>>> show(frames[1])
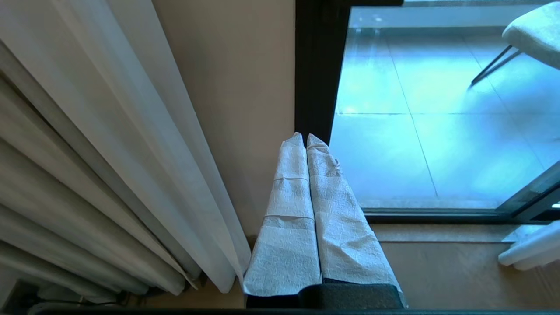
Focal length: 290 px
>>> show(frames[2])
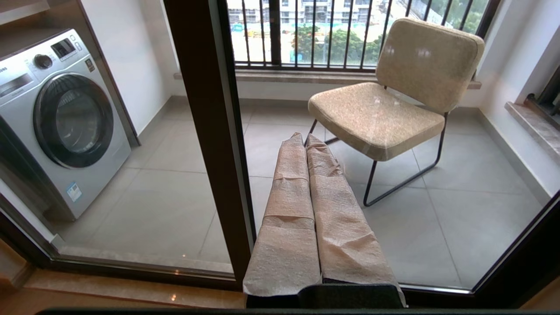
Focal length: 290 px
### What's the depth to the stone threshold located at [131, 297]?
119.8 centimeters

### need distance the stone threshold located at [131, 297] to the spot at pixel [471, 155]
201.9 centimeters

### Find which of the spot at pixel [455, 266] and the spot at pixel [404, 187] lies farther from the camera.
the spot at pixel [404, 187]

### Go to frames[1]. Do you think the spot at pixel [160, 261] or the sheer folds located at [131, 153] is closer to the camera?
the sheer folds located at [131, 153]

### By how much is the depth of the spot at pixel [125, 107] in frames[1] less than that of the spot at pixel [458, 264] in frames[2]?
88.9 centimeters

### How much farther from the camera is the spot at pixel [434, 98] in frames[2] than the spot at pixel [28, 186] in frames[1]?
100.5 centimeters

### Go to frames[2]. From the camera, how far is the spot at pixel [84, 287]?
123.8 centimeters

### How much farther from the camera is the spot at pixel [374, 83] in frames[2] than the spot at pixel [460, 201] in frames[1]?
42.8 centimeters

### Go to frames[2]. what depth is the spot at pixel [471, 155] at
176.9 centimeters

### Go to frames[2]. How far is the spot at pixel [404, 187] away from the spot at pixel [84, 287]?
166.0 centimeters

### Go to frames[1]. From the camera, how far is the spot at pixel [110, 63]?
34.8 centimeters

